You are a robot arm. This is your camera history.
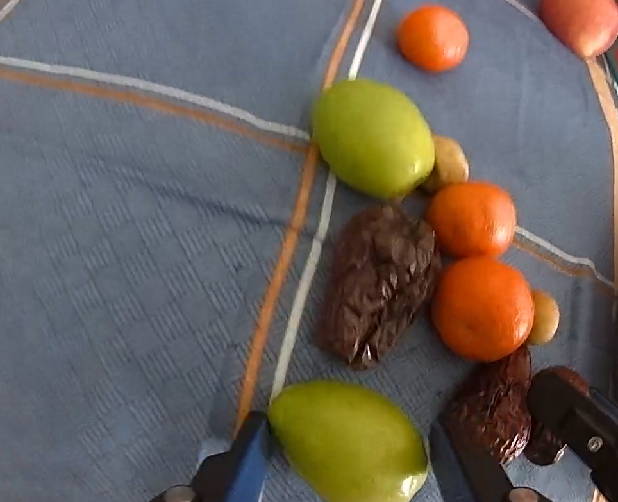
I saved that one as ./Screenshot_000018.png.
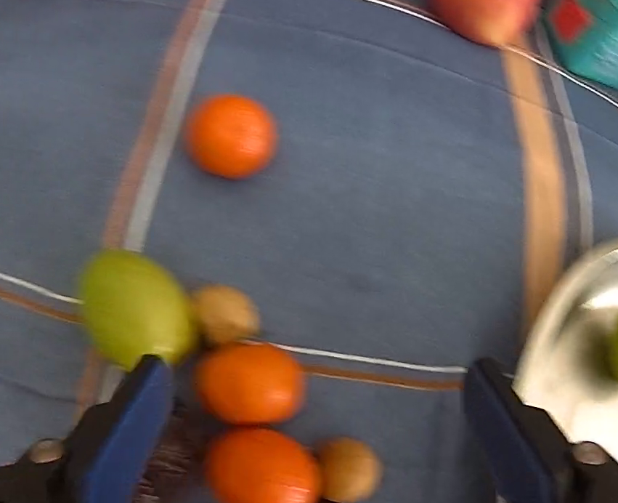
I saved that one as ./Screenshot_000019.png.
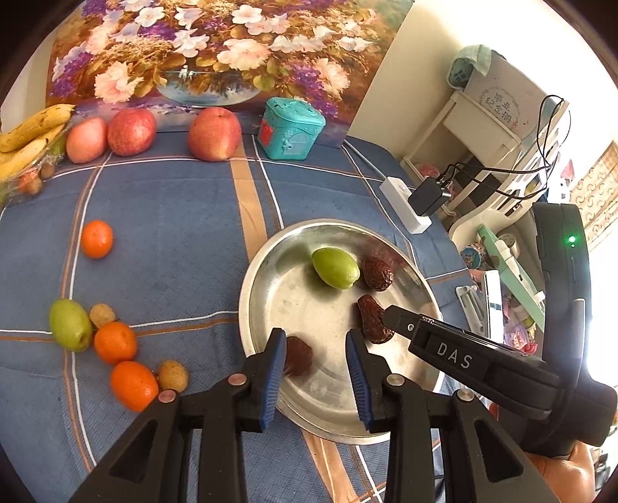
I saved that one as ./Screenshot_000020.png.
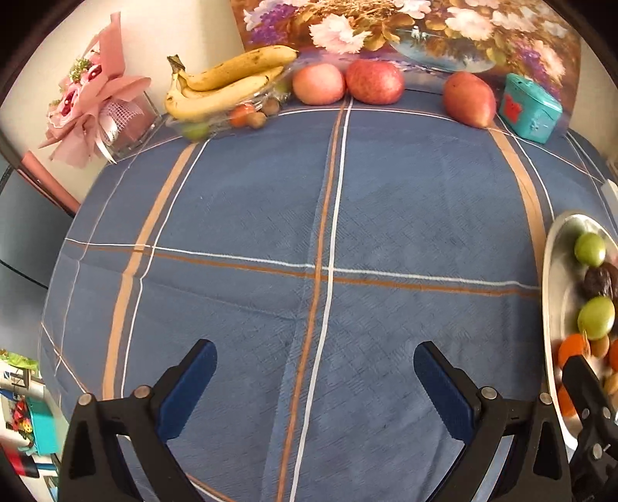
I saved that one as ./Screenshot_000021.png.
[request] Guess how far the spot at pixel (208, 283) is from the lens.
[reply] 18.8 cm
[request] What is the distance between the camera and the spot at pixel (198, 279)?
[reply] 19.2 cm
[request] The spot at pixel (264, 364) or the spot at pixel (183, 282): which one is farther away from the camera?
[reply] The spot at pixel (183, 282)
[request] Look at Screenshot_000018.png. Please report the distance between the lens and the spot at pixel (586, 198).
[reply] 19.2 cm
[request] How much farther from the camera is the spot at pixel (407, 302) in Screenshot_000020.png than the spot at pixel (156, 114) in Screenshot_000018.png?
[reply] 13.9 cm
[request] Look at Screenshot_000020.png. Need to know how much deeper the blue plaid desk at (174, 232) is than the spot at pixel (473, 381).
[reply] 13.2 cm
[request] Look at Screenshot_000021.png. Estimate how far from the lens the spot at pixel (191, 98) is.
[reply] 24.2 cm
